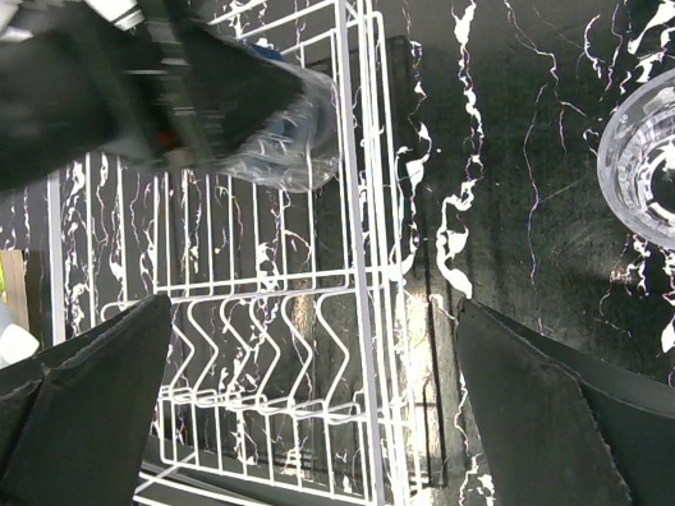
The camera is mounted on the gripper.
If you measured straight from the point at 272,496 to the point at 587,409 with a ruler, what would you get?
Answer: About 413 millimeters.
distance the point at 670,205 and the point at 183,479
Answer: About 471 millimeters.
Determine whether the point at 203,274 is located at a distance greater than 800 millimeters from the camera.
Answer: No.
